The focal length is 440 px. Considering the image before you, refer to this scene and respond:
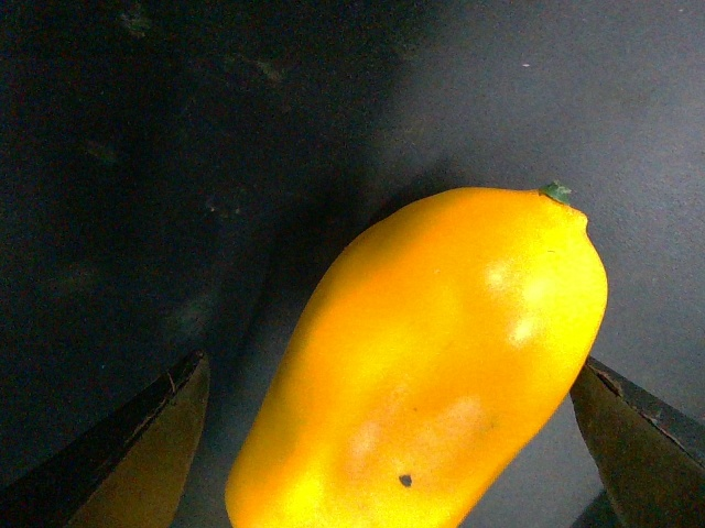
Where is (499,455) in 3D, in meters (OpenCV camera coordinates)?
(0.030, 0.038, 0.089)

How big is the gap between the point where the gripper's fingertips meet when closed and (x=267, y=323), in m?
0.052

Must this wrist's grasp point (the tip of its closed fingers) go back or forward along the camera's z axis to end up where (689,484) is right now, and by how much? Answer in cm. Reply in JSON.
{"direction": "back", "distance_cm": 3.2}

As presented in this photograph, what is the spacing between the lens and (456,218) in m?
0.088

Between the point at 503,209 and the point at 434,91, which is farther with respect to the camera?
the point at 434,91

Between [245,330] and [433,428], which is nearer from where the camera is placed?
[433,428]

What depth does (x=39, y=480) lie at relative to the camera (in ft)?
0.202

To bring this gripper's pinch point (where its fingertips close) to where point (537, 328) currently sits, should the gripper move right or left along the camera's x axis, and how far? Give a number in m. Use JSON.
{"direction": "right", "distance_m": 0.027}

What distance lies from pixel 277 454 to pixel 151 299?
70 mm

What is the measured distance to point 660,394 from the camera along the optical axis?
0.436ft

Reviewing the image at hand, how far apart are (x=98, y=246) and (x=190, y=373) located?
2.93 inches

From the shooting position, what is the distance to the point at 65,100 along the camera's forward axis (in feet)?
0.418

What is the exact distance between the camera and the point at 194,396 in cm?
9.0

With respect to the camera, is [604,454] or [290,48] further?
[290,48]

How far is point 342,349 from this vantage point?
9.2 centimetres

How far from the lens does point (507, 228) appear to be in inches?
3.33

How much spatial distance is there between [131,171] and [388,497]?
114 mm

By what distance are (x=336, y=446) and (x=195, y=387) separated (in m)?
0.032

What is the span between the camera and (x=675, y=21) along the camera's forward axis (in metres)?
0.109

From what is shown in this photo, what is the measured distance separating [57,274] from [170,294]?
1.51 inches

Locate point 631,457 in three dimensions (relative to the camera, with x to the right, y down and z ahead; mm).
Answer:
(52, 35, 80)

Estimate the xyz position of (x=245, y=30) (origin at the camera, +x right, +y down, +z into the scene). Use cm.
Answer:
(-2.9, -6.5, 11.9)

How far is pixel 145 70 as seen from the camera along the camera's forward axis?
12.3 centimetres

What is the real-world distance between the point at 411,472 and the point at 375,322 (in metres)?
0.030

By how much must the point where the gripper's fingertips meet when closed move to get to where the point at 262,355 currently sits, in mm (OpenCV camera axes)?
(-37, 5, 40)
